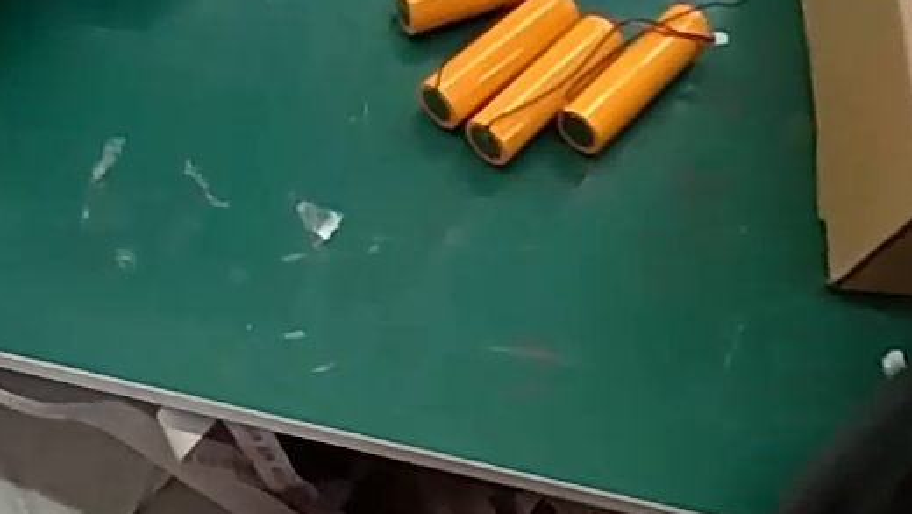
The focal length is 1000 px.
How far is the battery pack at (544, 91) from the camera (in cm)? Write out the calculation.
Edge pixels: (476, 153), (615, 23)
Physical size ≈ 7.6 cm
Size in the image = √((615 - 476)² + (153 - 23)²) = 190 px
Distance = focal length × physical size / size in the image = 1000 × 7.6 / 190 = 40.0 cm
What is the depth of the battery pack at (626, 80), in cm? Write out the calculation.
Edge pixels: (567, 145), (703, 12)
Physical size ≈ 7.7 cm
Size in the image = √((703 - 567)² + (145 - 12)²) = 190 px
Distance = focal length × physical size / size in the image = 1000 × 7.7 / 190 = 40.5 cm
